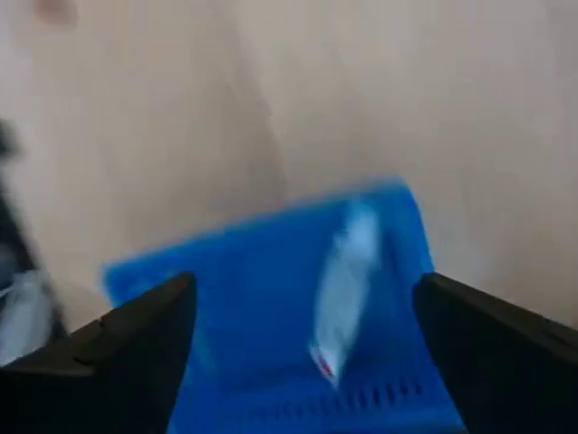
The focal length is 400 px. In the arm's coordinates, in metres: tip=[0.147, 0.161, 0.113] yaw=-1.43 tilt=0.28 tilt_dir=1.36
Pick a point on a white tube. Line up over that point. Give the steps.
White tube: at (342, 289)
Going straight down, the gripper lands at: (341, 201)
Offset right in the picture ≈ 0.006 m
Offset up in the picture ≈ -0.035 m
Picture right, in the arm's axes = (cos(yaw), sin(yaw)) = (cos(-1.43), sin(-1.43)) = (0.140, -0.990)
Picture up, in the arm's axes = (-sin(yaw), cos(yaw)) = (0.990, 0.140)
Move = offset right × picture right + offset up × picture up = 0.006 × (0.140, -0.990) + (-0.035) × (0.990, 0.140) = (-0.034, -0.011) m
Goal = tip + move = (0.147, 0.161) + (-0.034, -0.011) = (0.113, 0.150) m
Distance to move = √((-0.034)² + (-0.011)²) = 0.036 m
Lined up to begin with (within 0.02 m)? 0.036 ≥ 0.02, so no
